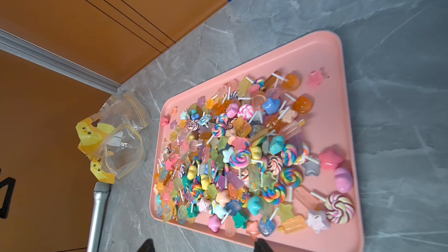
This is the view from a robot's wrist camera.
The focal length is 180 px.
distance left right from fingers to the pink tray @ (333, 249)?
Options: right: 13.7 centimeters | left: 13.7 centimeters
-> right: 13.7 centimeters
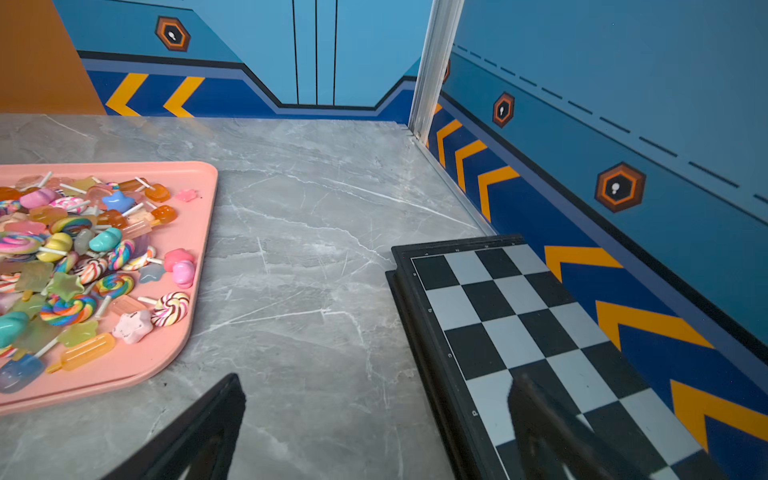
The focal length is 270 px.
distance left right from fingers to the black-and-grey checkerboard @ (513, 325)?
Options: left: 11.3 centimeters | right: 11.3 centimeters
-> right: 11.3 centimeters
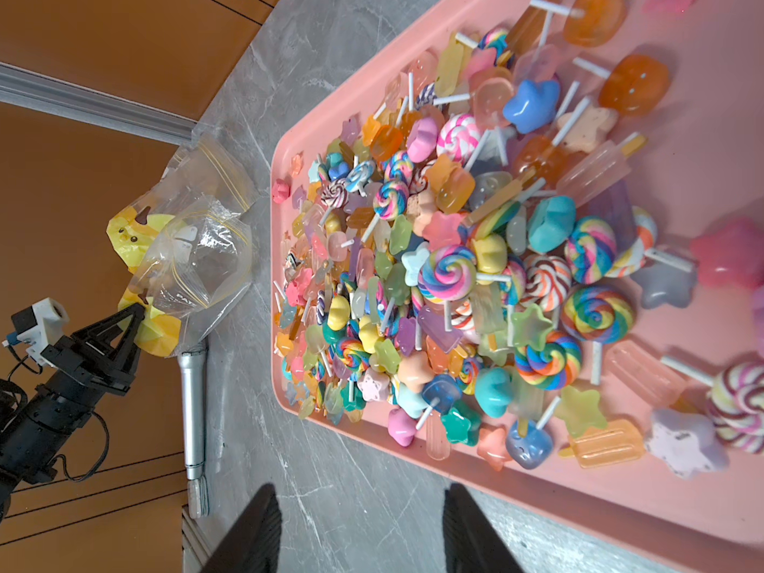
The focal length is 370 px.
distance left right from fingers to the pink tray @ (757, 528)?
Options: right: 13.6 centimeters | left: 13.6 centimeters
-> right: 13.6 centimeters
